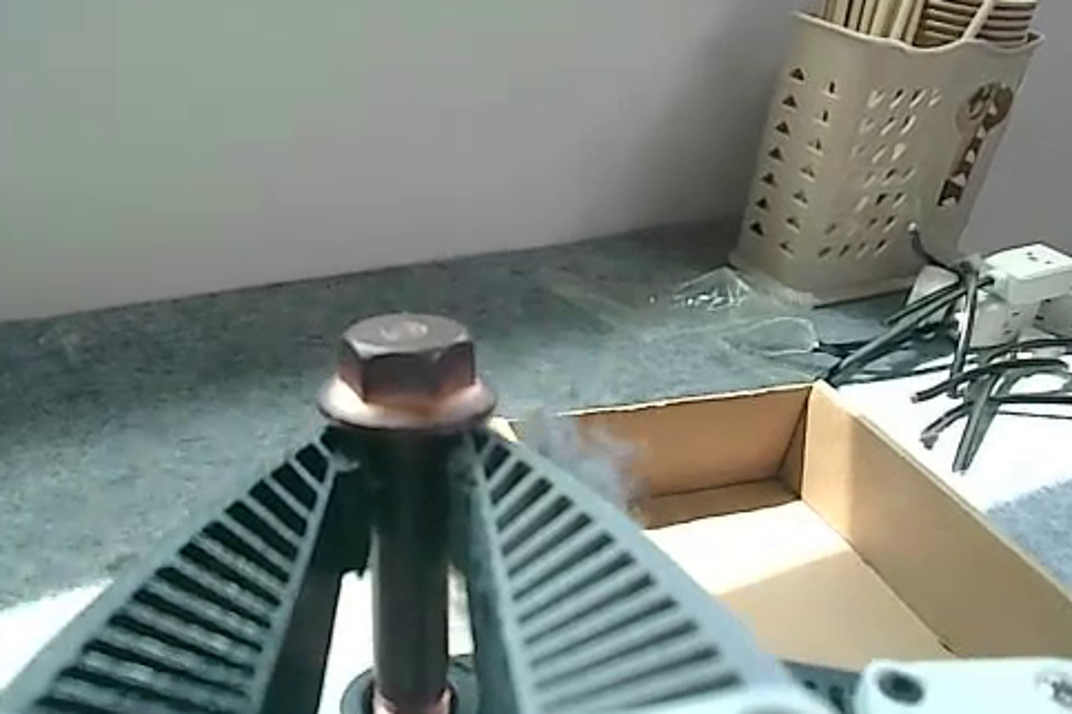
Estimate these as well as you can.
width across the slotted beige holder at column 884, row 131 - 14.2 centimeters
